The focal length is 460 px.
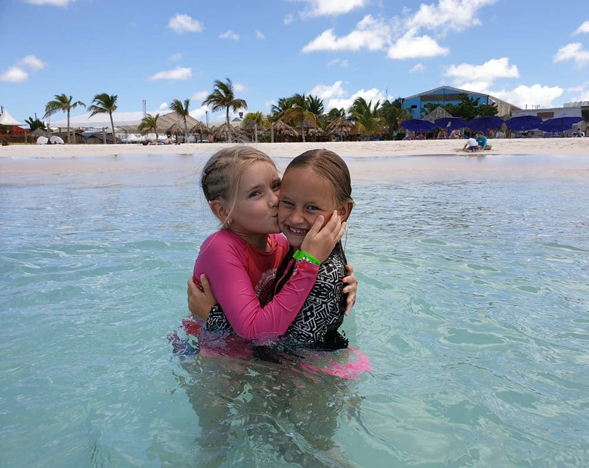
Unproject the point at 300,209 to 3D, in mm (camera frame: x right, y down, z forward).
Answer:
(24, -104, 1946)

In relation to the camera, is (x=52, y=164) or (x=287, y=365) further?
(x=52, y=164)

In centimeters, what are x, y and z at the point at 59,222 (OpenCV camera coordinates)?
(-340, -17, 662)

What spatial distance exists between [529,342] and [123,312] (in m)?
2.74

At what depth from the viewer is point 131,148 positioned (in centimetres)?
3484

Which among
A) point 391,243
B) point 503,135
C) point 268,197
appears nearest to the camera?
point 268,197

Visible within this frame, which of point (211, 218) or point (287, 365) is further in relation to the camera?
point (211, 218)

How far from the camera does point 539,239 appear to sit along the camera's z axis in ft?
17.3

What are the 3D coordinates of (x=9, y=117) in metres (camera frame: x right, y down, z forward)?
(-42.62, -17.37, 68.12)

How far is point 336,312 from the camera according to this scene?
2.06 meters

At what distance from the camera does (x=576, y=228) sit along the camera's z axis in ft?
18.9

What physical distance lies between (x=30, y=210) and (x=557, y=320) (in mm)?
7874

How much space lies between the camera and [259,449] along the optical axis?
1.79 metres

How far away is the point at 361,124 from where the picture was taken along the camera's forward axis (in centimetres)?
5191

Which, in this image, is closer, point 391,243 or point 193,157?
point 391,243

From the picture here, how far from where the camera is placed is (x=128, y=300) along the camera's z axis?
3611 mm

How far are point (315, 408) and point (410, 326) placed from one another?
4.18 feet

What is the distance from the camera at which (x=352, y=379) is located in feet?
7.26

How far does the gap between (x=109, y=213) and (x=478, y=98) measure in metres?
58.6

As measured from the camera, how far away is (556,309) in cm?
321

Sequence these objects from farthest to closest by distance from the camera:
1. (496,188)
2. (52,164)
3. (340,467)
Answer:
(52,164) > (496,188) > (340,467)

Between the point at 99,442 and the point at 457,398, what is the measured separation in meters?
1.59

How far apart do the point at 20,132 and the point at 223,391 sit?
8162 centimetres
